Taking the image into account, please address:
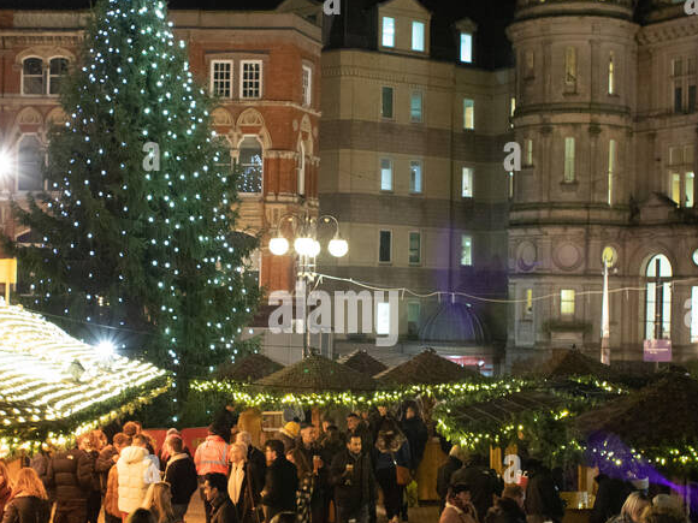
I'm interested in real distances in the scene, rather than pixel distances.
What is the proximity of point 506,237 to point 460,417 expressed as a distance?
3845cm

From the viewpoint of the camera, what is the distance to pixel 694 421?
14.2 meters

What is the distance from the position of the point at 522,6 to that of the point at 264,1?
13375 millimetres

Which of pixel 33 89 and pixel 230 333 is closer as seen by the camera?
pixel 230 333

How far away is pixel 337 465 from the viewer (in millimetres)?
17365

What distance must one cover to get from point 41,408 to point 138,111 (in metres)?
22.1

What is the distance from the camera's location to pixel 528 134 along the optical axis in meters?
53.3

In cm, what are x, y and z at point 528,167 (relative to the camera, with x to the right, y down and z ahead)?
(722, -373, 5343)

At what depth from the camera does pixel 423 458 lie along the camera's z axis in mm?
24050

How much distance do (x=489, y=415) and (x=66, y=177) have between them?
56.1ft

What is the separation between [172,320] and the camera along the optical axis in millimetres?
34250

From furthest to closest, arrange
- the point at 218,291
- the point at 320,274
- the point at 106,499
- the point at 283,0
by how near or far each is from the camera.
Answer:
the point at 283,0
the point at 320,274
the point at 218,291
the point at 106,499

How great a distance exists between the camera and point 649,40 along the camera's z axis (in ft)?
179

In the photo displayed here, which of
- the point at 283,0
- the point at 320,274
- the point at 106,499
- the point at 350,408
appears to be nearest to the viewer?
the point at 106,499

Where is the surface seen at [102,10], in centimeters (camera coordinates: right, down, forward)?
(-640, -650, 3477)

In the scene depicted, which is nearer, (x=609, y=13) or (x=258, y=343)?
(x=258, y=343)

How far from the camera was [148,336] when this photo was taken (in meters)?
34.2

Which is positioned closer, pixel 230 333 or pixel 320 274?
pixel 230 333

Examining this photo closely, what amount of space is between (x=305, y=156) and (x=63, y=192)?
19.8 metres

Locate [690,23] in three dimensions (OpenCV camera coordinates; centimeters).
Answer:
(1339, -931, 5283)

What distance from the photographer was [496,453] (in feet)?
75.6

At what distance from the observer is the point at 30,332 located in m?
19.0

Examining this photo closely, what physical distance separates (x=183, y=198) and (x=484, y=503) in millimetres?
21034
